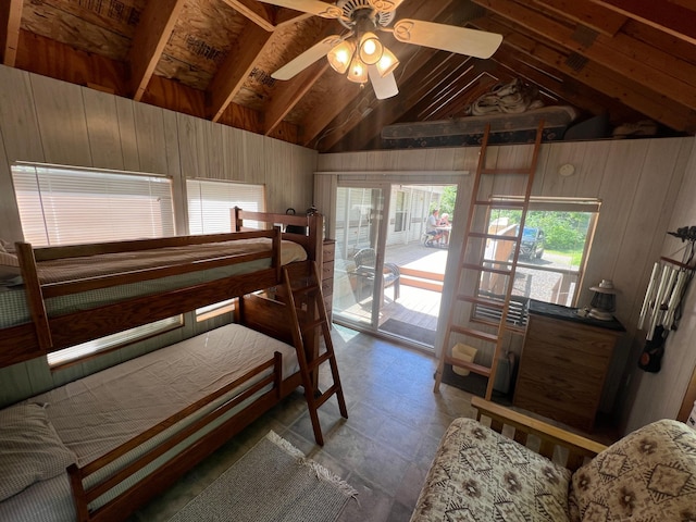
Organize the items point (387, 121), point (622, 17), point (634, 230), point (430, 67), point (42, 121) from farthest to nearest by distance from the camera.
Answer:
point (387, 121) > point (430, 67) > point (634, 230) > point (42, 121) > point (622, 17)

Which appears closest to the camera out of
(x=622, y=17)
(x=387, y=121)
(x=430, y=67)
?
(x=622, y=17)

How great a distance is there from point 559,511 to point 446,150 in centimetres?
284

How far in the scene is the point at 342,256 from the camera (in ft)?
13.1

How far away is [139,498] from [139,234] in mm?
1783

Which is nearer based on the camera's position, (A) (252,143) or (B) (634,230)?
(B) (634,230)

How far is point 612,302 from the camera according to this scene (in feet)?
7.41

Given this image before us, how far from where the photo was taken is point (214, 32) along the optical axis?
208cm

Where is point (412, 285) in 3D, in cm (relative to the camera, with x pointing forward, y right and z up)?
(575, 137, -52)

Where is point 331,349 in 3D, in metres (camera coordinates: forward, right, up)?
(2.23, -0.14, -0.73)

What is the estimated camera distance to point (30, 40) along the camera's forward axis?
165 centimetres

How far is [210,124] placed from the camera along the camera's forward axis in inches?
100

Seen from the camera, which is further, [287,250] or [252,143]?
[252,143]

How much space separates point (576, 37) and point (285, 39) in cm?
207

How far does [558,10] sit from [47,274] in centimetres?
267

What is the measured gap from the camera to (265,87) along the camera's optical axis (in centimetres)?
276

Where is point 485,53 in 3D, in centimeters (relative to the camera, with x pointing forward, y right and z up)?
(124, 63, 95)

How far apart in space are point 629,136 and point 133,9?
3739 millimetres

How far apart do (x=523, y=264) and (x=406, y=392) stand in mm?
1715

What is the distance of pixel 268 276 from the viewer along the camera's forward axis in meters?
1.86

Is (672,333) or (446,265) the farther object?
(446,265)

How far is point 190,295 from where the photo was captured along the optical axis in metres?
1.43

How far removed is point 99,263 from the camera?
1.27 metres
